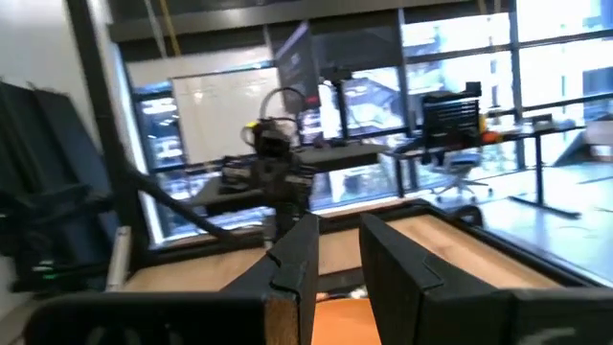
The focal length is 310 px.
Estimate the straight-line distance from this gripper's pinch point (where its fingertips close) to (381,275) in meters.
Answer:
0.030

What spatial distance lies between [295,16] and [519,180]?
10.193 ft

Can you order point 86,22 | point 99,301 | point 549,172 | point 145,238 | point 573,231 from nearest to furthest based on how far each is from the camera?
1. point 99,301
2. point 86,22
3. point 145,238
4. point 573,231
5. point 549,172

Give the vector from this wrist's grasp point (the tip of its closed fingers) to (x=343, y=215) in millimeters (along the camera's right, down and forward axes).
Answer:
(75, 96, 744)

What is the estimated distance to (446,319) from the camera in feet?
0.169

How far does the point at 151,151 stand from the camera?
337.0 cm

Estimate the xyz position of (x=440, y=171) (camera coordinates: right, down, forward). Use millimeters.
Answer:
(1476, -27, 3581)

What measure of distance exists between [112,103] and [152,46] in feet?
9.824

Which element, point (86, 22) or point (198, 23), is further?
point (198, 23)

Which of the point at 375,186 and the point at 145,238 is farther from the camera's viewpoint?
the point at 375,186

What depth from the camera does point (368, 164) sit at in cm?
121.3

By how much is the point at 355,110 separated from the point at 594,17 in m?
2.861

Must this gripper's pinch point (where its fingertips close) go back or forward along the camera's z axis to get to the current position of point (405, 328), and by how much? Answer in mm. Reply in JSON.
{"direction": "back", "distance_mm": 41}

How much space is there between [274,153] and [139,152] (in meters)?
3.288

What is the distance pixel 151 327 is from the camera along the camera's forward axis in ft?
0.115

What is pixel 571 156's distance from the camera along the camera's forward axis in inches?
144.87

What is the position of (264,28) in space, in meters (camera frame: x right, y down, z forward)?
(-0.477, -1.456, 3.105)

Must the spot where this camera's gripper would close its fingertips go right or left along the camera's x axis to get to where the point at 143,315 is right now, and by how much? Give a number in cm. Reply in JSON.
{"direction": "left", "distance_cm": 2.9}

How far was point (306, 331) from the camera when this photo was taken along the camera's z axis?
70 millimetres

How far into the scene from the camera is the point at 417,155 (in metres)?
2.505

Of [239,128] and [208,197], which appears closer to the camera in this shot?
[208,197]

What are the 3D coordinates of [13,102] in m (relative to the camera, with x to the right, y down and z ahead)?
(-2.164, -0.516, 2.228)

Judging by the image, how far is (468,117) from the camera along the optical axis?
239.2cm

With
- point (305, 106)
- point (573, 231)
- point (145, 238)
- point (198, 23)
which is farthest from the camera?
point (198, 23)

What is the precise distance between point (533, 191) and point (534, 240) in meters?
1.190

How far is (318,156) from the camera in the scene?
1.246m

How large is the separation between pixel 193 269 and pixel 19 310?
393mm
